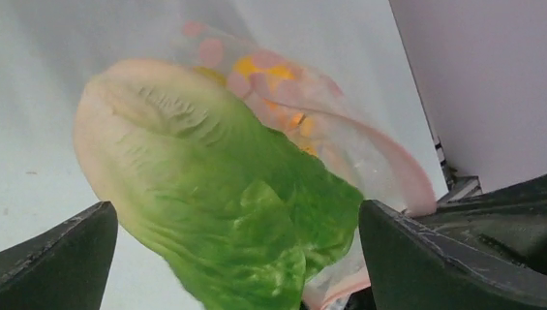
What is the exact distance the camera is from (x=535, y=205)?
0.191 m

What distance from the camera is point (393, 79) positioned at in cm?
64.0

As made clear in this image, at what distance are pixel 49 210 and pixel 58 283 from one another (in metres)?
0.289

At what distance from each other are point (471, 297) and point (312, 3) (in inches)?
20.93

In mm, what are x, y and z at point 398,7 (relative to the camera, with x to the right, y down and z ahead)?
(196, -234, 676)

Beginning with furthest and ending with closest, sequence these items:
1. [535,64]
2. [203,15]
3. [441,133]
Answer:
1. [441,133]
2. [535,64]
3. [203,15]

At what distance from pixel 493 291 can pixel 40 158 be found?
36.6 cm

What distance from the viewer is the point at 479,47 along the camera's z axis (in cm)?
66.0

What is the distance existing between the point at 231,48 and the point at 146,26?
100 millimetres

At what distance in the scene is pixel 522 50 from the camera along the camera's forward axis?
0.619 meters

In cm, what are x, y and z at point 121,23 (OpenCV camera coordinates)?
(-15.1, -13.0, 40.4)

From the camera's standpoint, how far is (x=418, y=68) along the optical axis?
2.313 ft

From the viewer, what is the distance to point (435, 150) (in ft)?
2.251

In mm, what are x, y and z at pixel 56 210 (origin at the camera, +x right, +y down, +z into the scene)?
(-191, 49, 351)

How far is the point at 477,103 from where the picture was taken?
0.693 metres

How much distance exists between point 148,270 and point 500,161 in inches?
23.02

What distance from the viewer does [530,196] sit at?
198 mm

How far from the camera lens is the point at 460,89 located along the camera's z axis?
0.704m

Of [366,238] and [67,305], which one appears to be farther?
[366,238]

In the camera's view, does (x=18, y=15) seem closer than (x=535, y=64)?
Yes

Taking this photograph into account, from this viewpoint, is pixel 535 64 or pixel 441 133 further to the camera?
pixel 441 133

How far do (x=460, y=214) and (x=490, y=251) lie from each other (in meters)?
0.022

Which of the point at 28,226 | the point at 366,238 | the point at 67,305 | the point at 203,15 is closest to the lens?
the point at 67,305
